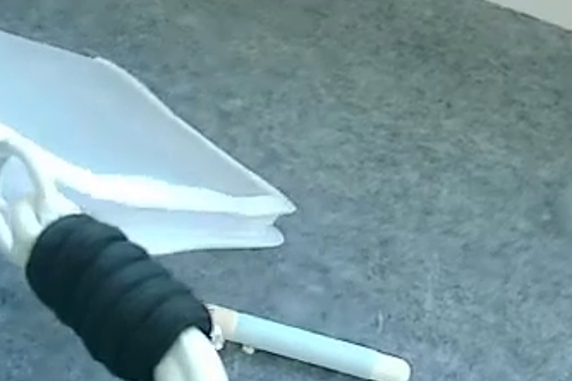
Q: To shove the black grip at (117, 296) toward the middle of the image, which side of it do you press on, right or left?
A: Left.
Q: To slide the black grip at (117, 296) away from the centre of the photo, which side of it should I push, right or left?
A: Right.
